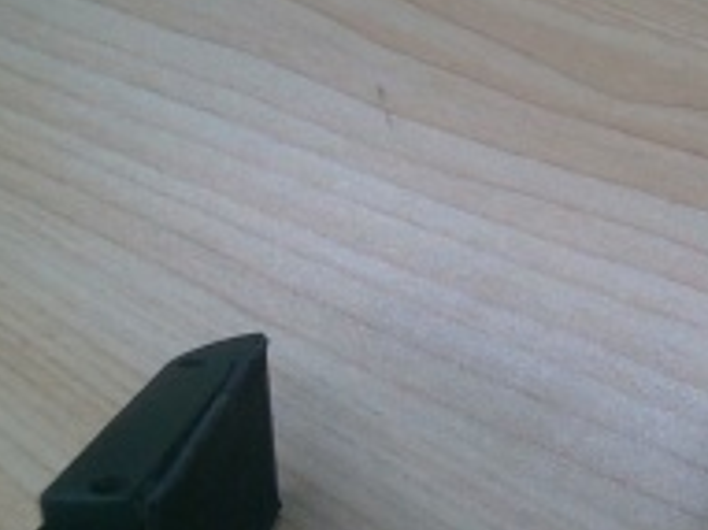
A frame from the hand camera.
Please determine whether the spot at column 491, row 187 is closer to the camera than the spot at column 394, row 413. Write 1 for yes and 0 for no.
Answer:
0
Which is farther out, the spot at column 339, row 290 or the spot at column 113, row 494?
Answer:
the spot at column 339, row 290
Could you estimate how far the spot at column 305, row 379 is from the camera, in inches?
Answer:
4.5 inches
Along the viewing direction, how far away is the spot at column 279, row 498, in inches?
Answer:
4.1 inches
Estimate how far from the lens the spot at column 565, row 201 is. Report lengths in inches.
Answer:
5.0 inches
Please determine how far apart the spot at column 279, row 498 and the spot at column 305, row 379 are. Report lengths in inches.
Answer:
0.7 inches
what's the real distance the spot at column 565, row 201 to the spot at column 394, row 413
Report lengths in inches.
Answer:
1.8 inches
